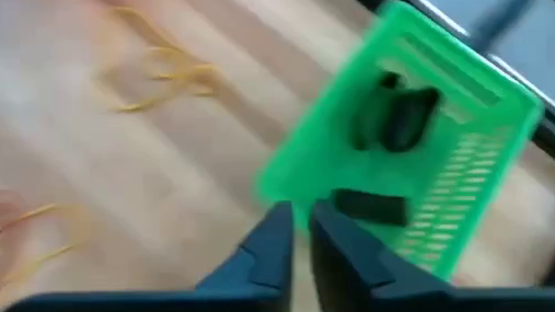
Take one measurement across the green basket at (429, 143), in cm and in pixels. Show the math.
True span: about 11.3 cm
Opposite edges: (321, 94), (486, 210)
Apparent span = sqrt((486 - 321)^2 + (210 - 94)^2) = 202 px
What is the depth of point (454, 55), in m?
0.224
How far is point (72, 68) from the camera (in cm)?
24.7
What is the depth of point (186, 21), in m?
0.265
